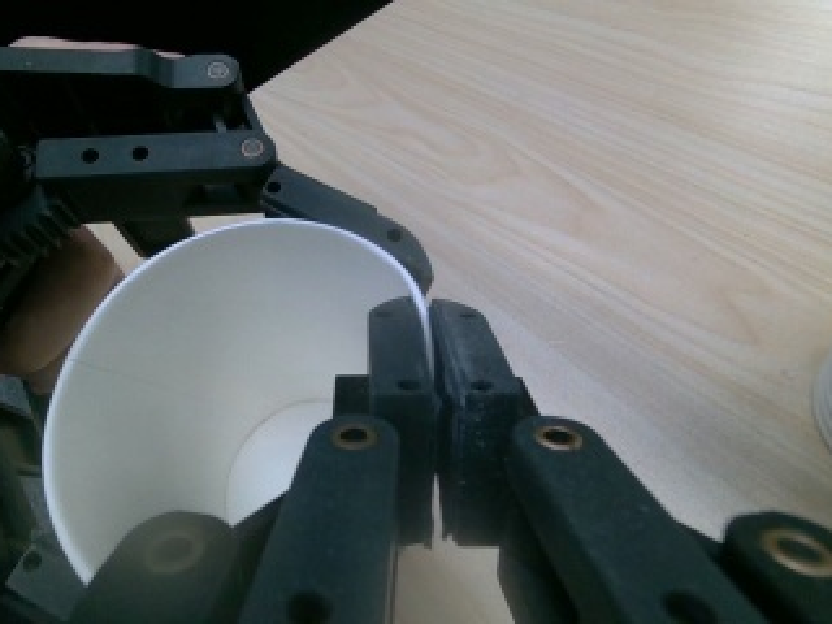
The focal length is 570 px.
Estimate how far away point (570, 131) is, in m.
0.29
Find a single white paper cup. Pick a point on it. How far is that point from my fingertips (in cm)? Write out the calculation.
Where the fingertips would meet: at (415, 344), depth: about 11.2 cm
Single white paper cup: at (198, 362), depth: about 10.8 cm
Forward = object depth - fingertip depth = 10.8 - 11.2 = -0.4 cm
Right of the fingertips: about -4.2 cm
Down from the fingertips: about 0.3 cm
Total distance = sqrt(forward^2 + right^2 + down^2) = sqrt((-0.4)^2 + (-4.2)^2 + 0.3^2) = 4.2 cm
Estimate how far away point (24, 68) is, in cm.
11.9
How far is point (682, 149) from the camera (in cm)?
26.1
